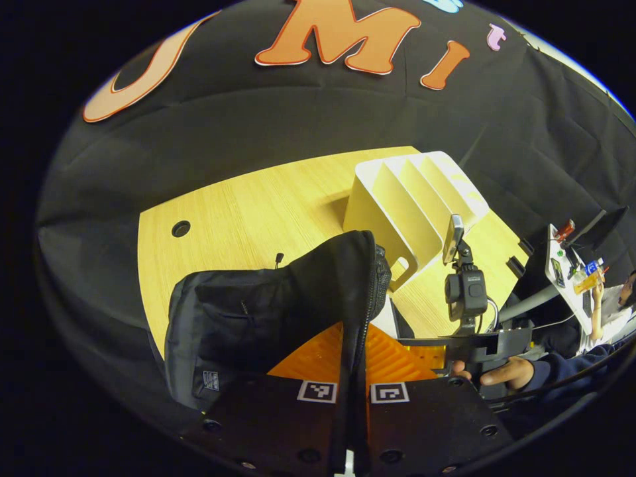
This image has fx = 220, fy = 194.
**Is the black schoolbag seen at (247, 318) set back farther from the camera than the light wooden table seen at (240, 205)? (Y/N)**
N.

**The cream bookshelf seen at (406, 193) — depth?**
Approx. 39.1 centimeters.

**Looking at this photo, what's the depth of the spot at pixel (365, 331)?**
Approx. 10.9 centimeters.

